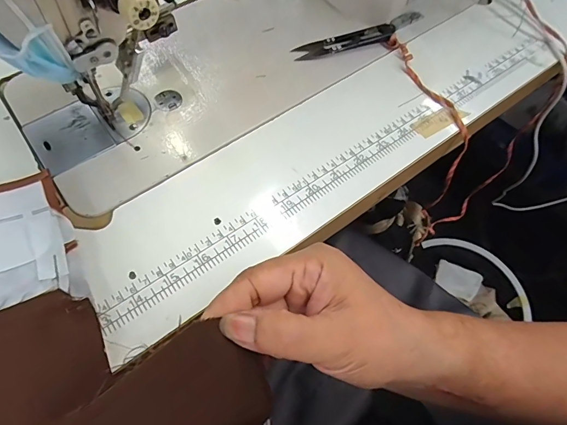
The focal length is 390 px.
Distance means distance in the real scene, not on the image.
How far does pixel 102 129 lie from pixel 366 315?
26.7 cm

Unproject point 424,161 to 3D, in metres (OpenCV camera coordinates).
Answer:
(0.125, -0.045, 0.349)

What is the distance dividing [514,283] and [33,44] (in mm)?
848

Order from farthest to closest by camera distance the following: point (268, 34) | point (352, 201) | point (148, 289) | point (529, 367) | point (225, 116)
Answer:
point (268, 34)
point (225, 116)
point (352, 201)
point (148, 289)
point (529, 367)

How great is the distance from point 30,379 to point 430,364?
0.225m

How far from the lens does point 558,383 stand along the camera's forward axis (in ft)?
0.777

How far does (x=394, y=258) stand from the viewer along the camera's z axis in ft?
1.569

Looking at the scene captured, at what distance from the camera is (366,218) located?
19.24 inches

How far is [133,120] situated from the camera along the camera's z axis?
1.115 feet

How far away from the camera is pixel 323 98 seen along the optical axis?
1.169ft

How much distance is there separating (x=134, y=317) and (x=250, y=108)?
0.200 meters

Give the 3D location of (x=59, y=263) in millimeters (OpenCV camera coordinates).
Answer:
(-151, 35, 266)

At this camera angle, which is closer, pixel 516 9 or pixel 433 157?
pixel 433 157

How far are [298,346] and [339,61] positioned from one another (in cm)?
28.3

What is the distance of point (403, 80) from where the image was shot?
37.0 cm

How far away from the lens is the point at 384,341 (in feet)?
0.649

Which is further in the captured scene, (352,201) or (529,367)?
(352,201)

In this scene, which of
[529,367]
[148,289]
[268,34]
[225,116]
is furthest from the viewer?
[268,34]

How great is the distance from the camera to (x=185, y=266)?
0.909 feet

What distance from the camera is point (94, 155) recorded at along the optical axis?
32.2 centimetres

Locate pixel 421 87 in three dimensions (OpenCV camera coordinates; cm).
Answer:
(12.7, -11.5, 36.1)

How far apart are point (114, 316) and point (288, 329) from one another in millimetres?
133
